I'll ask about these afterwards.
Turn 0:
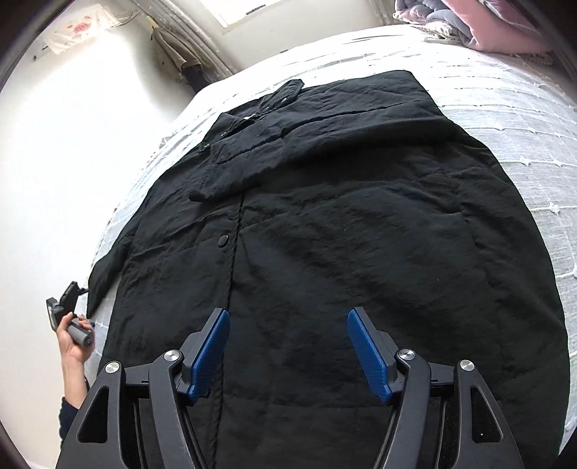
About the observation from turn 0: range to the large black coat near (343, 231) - 0.18 meters
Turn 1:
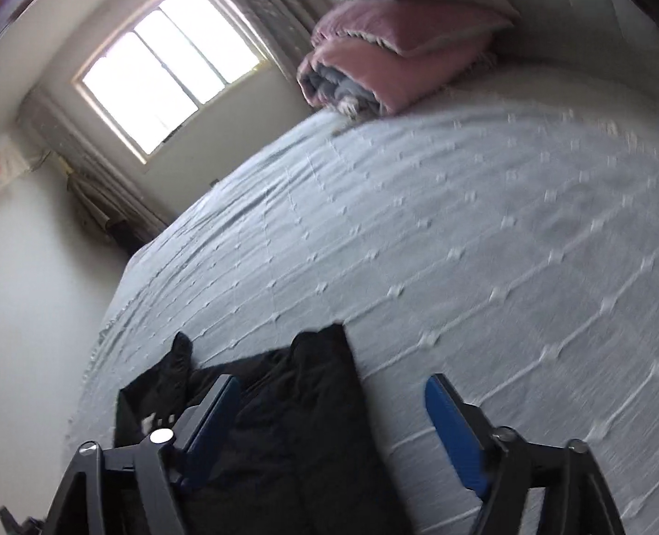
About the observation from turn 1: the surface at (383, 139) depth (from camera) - 0.57 meters
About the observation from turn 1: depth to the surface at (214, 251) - 0.64 meters
